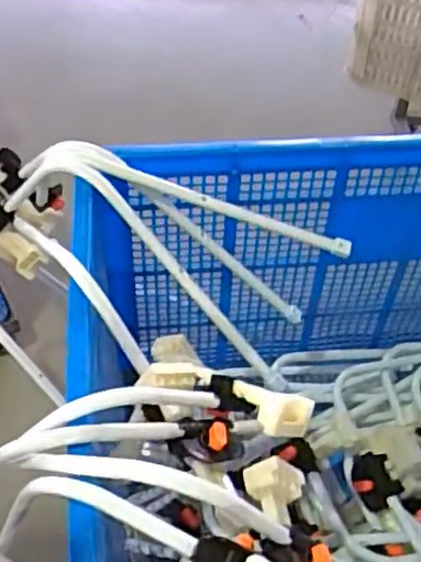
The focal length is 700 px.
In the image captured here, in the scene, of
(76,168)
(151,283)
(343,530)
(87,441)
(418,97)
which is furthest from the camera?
(418,97)

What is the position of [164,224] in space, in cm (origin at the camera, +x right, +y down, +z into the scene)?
(-6.8, -8.4, 104.8)

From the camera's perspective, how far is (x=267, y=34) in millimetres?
2505

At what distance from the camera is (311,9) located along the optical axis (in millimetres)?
2622

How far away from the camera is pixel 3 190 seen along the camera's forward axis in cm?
107.2

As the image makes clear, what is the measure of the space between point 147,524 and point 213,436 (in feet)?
0.453

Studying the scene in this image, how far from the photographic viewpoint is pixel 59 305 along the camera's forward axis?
1551 millimetres

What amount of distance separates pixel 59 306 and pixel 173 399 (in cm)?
87.8

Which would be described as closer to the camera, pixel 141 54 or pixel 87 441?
pixel 87 441

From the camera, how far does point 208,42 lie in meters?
2.471

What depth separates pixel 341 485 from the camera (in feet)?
3.942

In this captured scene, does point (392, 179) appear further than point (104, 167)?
Yes

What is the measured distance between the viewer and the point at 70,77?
2.597 m

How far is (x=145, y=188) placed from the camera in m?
0.962

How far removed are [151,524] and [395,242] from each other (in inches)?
27.85

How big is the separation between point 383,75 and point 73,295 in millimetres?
1000

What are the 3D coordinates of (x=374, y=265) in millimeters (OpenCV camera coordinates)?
(285, -27, 1210)

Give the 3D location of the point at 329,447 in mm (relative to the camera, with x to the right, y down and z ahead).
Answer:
(192, 268, 1129)

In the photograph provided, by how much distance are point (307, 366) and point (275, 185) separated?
1.425 ft

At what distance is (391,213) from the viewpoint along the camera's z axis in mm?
1107

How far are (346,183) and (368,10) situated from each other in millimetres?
570

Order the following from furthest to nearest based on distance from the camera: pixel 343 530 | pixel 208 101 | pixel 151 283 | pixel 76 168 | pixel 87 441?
pixel 208 101 > pixel 151 283 > pixel 343 530 > pixel 76 168 > pixel 87 441

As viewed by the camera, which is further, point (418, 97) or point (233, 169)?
point (418, 97)
